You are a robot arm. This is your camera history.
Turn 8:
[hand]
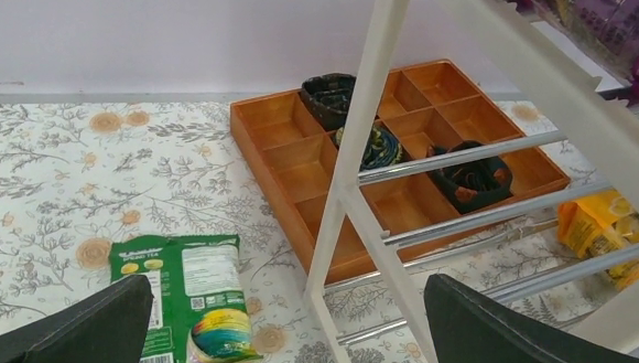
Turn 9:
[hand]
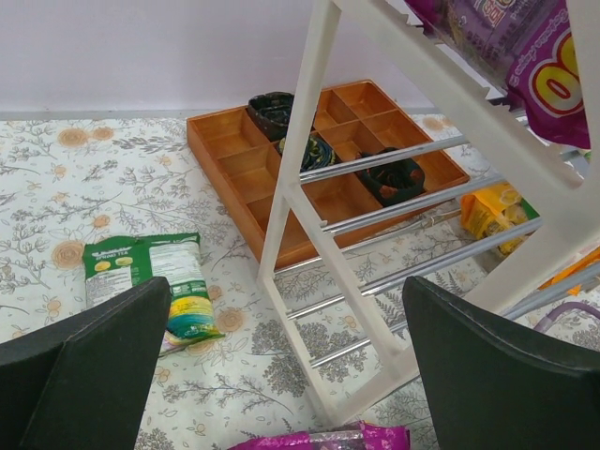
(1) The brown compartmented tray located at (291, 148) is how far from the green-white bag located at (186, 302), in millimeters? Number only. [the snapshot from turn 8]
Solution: 229
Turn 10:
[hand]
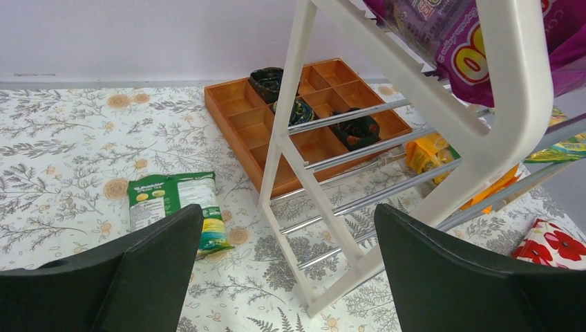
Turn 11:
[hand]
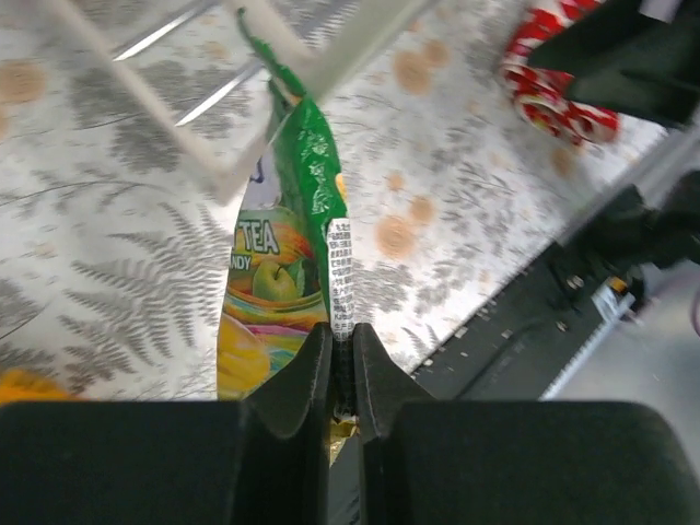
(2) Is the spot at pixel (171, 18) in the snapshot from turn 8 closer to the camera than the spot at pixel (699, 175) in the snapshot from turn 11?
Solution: No
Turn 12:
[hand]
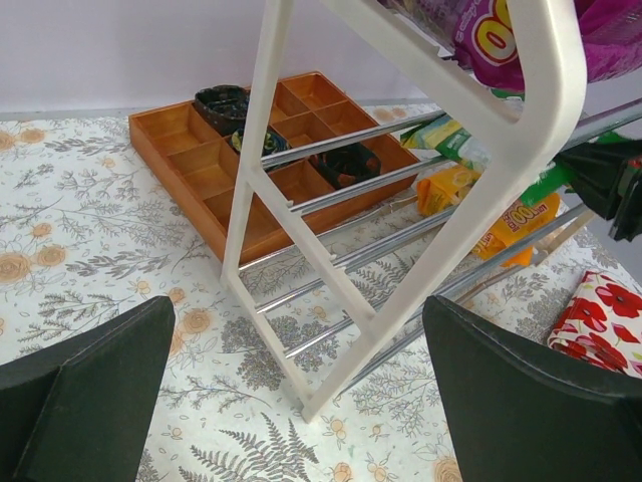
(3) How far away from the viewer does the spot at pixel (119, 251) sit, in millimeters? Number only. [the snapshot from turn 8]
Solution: 466
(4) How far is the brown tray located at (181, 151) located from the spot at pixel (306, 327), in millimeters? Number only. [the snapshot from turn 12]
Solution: 278
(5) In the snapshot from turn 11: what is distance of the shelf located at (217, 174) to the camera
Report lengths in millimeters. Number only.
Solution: 370
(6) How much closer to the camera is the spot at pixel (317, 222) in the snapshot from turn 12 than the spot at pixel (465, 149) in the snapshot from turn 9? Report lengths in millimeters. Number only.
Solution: 181
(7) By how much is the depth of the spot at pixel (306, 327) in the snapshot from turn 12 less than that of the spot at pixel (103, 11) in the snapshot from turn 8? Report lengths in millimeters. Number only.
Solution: 84
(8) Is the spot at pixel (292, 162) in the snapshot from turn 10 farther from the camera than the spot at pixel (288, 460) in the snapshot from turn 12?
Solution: No
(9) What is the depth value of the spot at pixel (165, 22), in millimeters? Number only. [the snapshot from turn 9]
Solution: 556
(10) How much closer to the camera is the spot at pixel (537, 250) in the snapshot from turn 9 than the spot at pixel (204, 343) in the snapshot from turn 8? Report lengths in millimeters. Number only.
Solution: 256
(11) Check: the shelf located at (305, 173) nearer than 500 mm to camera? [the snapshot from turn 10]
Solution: Yes
